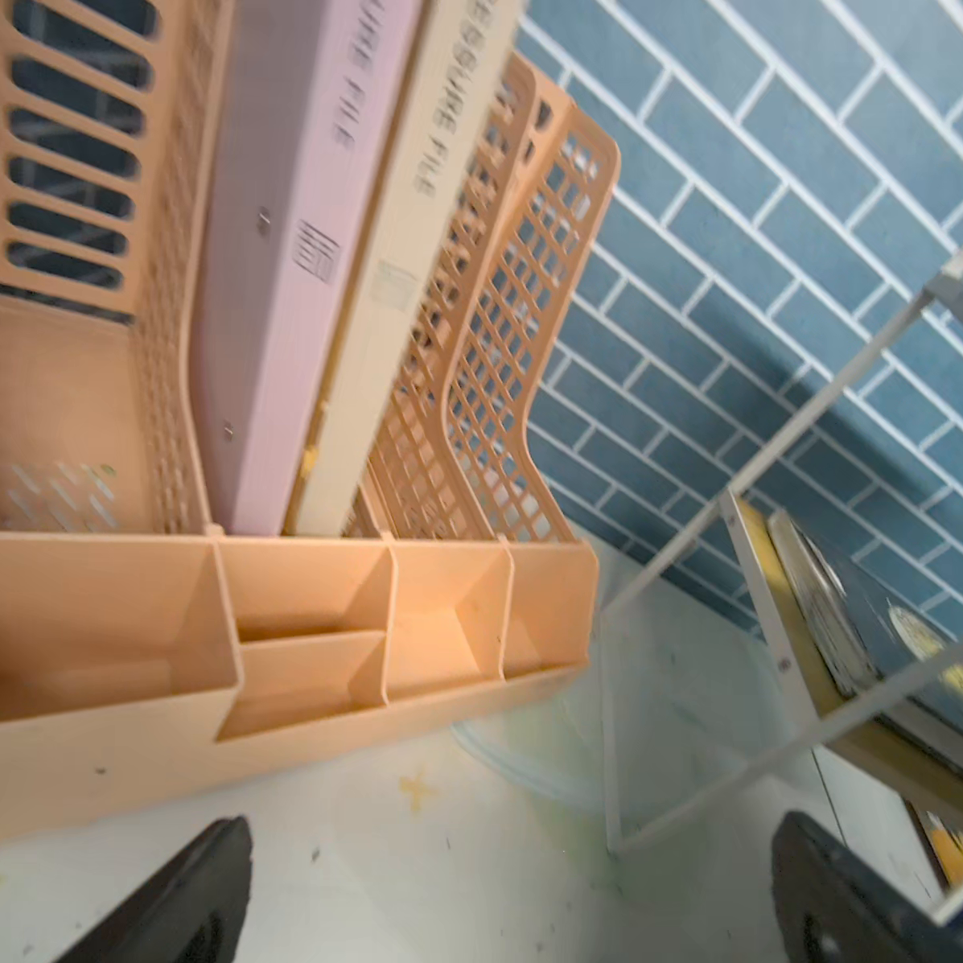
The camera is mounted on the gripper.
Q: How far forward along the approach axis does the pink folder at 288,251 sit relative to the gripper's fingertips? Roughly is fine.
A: 12 cm
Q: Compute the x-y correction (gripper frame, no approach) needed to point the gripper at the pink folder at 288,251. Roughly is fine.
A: Left by 7 cm and up by 8 cm
